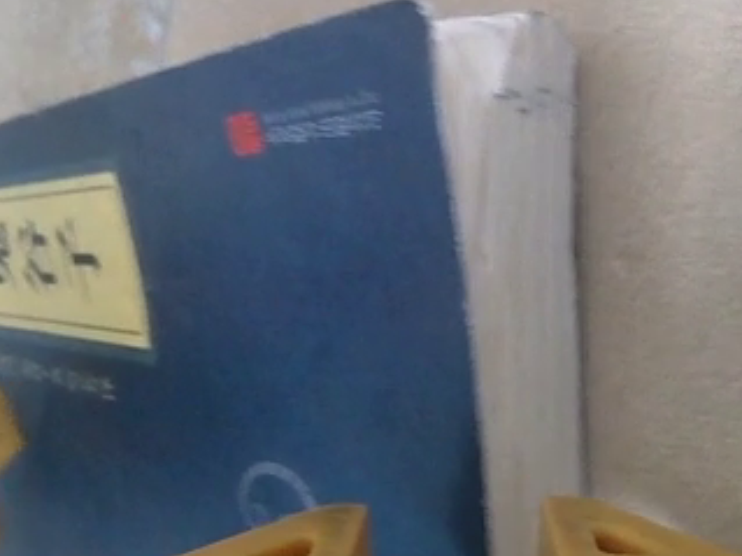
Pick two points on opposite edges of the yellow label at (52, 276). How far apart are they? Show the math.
Actual size ≈ 2.9 cm
Edges: (39, 181), (61, 336)
Size in pixels = sqrt((61 - 39)^2 + (336 - 181)^2) = 157 px
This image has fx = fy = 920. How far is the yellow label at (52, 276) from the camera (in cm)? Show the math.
Distance from the camera = focal length * actual size / size in pixels = 920 * 2.9 / 157 = 17.0 cm
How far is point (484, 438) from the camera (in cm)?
9.5
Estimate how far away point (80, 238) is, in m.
0.160
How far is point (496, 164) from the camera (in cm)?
9.6
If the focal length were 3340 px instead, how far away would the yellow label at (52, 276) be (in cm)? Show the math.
Distance from the camera = focal length * actual size / size in pixels = 3340 * 2.9 / 157 = 61.7 cm
